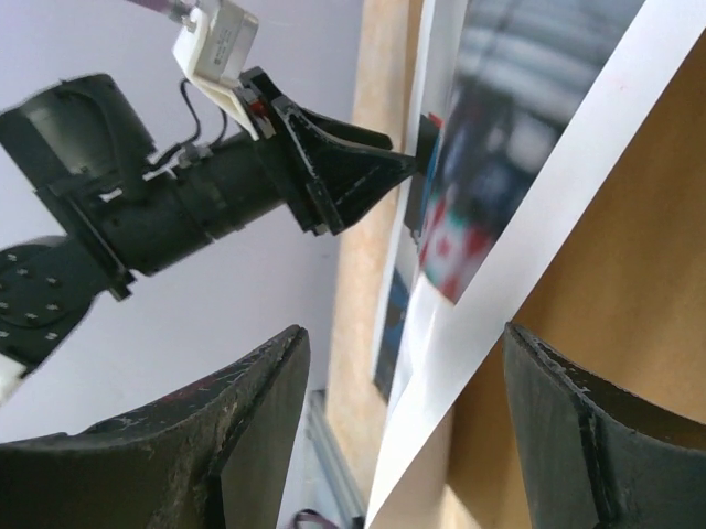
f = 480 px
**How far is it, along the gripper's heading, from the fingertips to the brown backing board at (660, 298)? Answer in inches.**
1.3 inches.

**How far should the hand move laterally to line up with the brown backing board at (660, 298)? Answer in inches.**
4.0 inches right.

